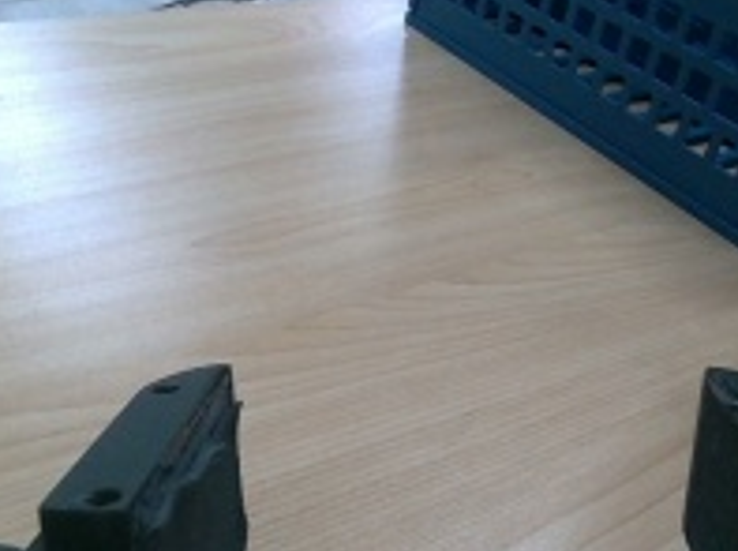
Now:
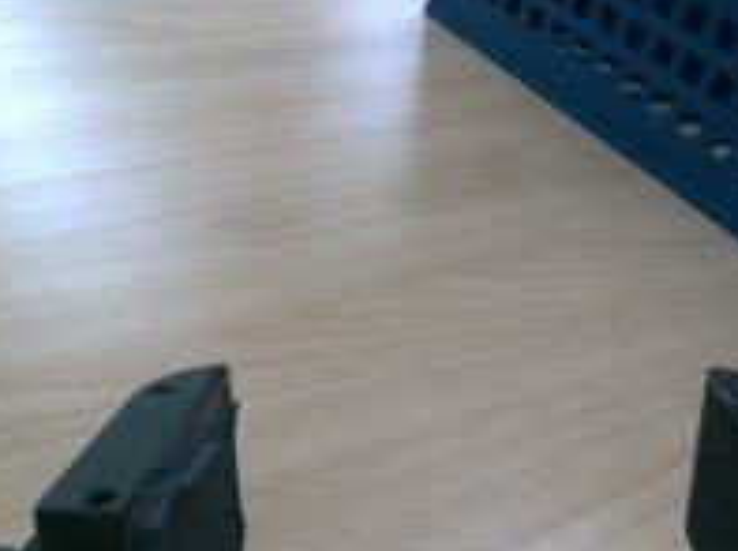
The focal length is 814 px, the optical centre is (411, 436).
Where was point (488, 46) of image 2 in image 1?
[469, 53]
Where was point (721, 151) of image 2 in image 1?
[700, 148]
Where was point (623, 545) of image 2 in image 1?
[604, 545]
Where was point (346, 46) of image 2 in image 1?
[328, 59]
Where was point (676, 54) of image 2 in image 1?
[651, 53]
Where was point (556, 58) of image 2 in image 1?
[535, 61]
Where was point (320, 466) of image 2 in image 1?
[300, 477]
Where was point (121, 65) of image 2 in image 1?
[104, 87]
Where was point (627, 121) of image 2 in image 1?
[607, 122]
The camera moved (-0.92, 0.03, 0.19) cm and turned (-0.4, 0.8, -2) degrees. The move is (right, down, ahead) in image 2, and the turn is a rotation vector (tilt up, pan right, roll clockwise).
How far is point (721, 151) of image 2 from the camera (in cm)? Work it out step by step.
Match in image 1: (700, 148)
Lens distortion: small
Without the rotation = (700, 148) rotated by (0.4, -0.8, 2) degrees = (698, 153)
Parallax in x = 698 − 721 = -23 px
Pixels from centre = 698 − 411 = 287 px
Depth = (focal length × move right − pixels from centre × move ahead) / parallax = (814 × (-0.92) − 287 × 0.19) / (-23) = (-748.88 − 54.53) / (-23) = -803.41 / (-23) = 34.9 cm
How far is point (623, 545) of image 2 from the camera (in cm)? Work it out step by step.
Match in image 1: (604, 545)
Lens distortion: small
Without the rotation = (604, 545) rotated by (0.4, -0.8, 2) degrees = (588, 545)
Parallax in x = 588 − 623 = -35 px
Pixels from centre = 588 − 411 = 177 px
Depth = (focal length × move right − pixels from centre × move ahead) / parallax = (814 × (-0.92) − 177 × 0.19) / (-35) = (-748.88 − 33.63) / (-35) = -782.51 / (-35) = 22.4 cm
